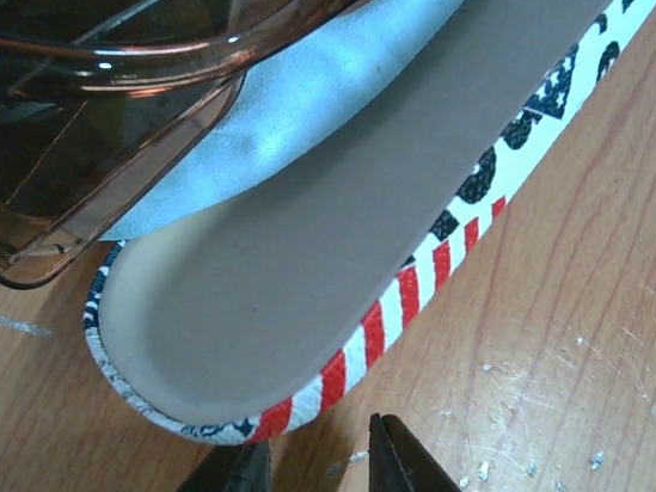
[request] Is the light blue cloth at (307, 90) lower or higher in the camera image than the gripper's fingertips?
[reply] Higher.
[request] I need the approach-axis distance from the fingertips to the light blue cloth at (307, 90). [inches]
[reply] About 1.4 inches.
